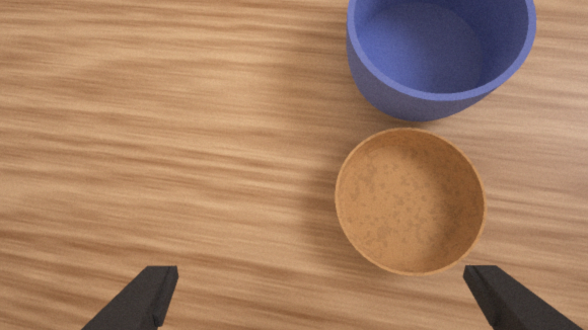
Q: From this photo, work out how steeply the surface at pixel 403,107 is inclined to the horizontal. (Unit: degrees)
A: 88°.
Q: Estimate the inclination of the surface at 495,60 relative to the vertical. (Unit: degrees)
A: 6°.
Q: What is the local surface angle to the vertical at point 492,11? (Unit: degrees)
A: 4°.
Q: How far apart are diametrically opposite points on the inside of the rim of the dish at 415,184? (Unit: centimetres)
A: 6 cm.
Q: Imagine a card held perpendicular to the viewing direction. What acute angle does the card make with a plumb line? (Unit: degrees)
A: 80°.
